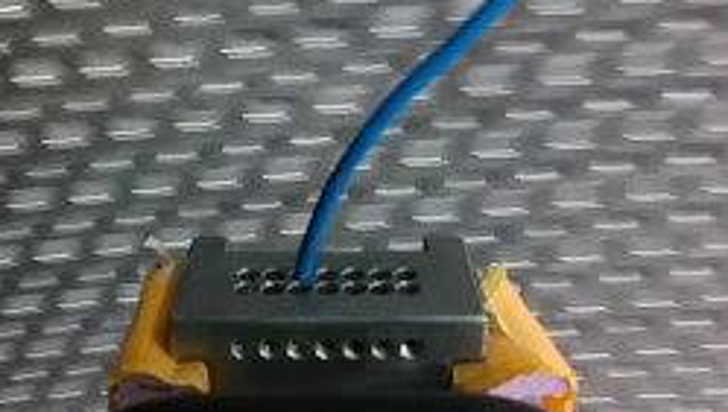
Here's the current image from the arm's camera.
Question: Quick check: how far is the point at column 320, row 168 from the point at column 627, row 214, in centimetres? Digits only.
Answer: 8.9

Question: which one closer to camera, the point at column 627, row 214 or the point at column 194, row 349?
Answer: point at column 194, row 349

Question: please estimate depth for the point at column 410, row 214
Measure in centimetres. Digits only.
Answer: 26.1

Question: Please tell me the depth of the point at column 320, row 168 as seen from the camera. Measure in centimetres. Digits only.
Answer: 25.1

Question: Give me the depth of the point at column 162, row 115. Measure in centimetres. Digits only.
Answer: 24.3

